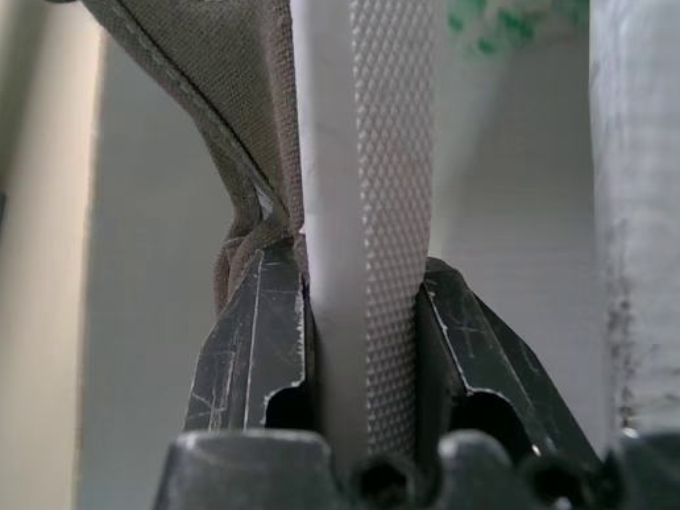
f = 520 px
point 252,146 or point 396,79 nearer to camera
(A) point 396,79
(B) point 252,146
Answer: A
Point 261,306 closer than 4 centimeters to the lens?
(A) Yes
(B) No
Answer: B
Need to know the nearer one: point 252,220 or point 535,389.
(A) point 252,220
(B) point 535,389
Answer: B
Can you tell how far point 306,123 is from the camera?
(A) 12.2 centimeters
(B) 6.3 centimeters
(C) 3.3 centimeters
Answer: B
Give the depth of point 355,177 relative to the camera.
(A) 4.4 centimeters
(B) 6.4 centimeters
Answer: B
How far is point 306,123 located from point 535,389?
(A) 2.7 centimeters
(B) 4.2 centimeters
(C) 6.5 centimeters
Answer: B
Distance, point 252,220 to point 252,146?
(A) 2.9 centimeters
(B) 1.4 centimeters
Answer: A
